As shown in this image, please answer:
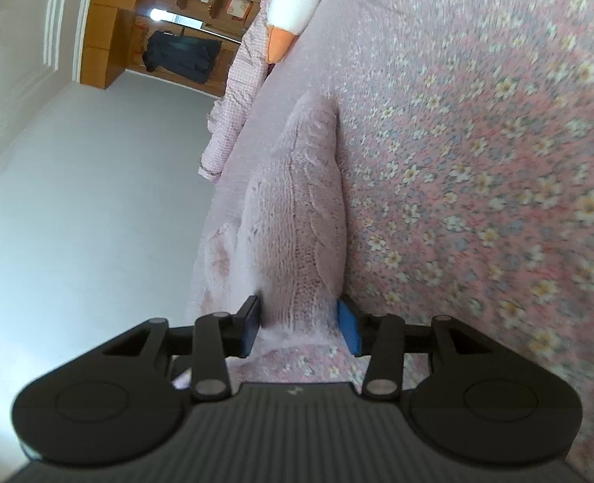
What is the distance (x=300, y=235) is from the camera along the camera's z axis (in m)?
0.15

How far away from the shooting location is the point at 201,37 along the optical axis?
2527 mm

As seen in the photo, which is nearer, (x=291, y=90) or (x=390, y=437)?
(x=390, y=437)

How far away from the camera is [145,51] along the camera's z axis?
2.53m

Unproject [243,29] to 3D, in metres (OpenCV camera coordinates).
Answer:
(-0.556, -2.174, 2.401)

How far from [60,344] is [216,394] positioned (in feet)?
6.89

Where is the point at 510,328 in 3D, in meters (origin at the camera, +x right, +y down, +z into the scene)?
(0.071, 0.030, 0.075)

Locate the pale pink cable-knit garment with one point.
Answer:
(296, 210)

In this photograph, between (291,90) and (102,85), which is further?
(102,85)

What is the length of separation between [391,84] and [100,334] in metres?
2.08

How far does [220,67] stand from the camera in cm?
288.1

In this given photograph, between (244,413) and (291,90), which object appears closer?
(244,413)

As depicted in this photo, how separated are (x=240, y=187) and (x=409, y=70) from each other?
1.802 ft

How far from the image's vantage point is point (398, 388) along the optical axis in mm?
56

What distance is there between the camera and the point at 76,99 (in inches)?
89.38

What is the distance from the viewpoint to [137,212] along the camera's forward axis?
214.8 centimetres

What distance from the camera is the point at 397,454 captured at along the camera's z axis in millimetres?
38

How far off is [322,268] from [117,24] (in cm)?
346.4
